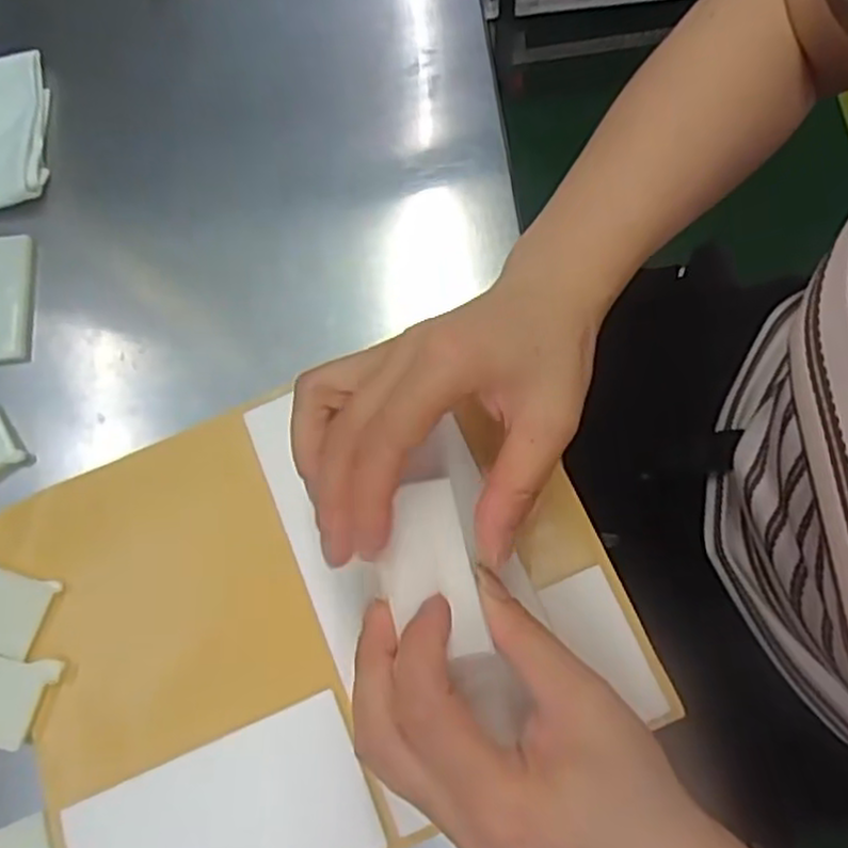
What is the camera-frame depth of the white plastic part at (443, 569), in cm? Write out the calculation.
Edge pixels: (407, 483), (454, 661)
Actual span parallel to the image plane ≈ 7.3 cm
Span in pixels = √((454 − 407)² + (661 − 483)²) = 184 px
Focal length ≈ 770 px
Distance = focal length × actual span / span in pixels = 770 × 7.3 / 184 = 30.5 cm
